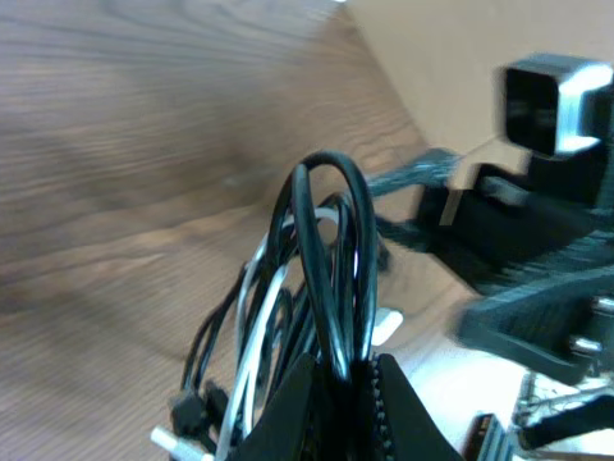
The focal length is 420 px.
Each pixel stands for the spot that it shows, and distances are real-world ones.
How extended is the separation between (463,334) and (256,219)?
1.098 ft

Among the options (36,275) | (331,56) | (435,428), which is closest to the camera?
(435,428)

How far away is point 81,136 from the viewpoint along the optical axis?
36.8cm

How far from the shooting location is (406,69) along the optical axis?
82.9 centimetres

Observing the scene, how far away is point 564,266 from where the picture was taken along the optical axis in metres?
0.15

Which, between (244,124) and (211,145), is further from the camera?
(244,124)

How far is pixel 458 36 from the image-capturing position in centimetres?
74.7

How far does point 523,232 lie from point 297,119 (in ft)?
1.45

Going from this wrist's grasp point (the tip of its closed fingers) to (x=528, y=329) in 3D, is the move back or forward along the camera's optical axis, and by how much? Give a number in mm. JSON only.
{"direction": "forward", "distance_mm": 60}

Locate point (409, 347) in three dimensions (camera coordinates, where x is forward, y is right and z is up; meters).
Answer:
(0.536, 0.136, -0.154)

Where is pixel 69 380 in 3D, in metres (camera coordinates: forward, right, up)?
(0.288, -0.155, -0.099)

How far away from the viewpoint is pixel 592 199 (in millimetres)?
202

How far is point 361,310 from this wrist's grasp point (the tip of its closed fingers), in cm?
1.6

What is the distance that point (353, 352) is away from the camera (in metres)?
0.09

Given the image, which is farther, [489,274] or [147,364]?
[147,364]

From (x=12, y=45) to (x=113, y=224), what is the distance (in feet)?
0.56

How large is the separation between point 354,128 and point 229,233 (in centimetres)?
35.1

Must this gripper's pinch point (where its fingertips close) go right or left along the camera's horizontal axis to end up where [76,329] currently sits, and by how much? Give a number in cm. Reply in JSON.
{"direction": "left", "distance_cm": 16.8}

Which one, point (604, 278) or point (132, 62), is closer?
point (604, 278)

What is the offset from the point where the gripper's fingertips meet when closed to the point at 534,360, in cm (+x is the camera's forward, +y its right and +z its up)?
(6.0, 8.1, -1.7)

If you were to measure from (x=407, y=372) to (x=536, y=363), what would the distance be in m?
0.38

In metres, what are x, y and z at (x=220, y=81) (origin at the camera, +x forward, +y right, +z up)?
(0.517, -0.104, 0.182)

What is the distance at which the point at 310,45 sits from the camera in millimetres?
707

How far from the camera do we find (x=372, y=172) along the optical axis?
26.21 inches

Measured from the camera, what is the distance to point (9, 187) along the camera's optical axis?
0.32 meters

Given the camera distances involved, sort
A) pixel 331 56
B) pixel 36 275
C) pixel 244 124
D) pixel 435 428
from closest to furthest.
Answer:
pixel 435 428
pixel 36 275
pixel 244 124
pixel 331 56

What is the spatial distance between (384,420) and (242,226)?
0.38 m
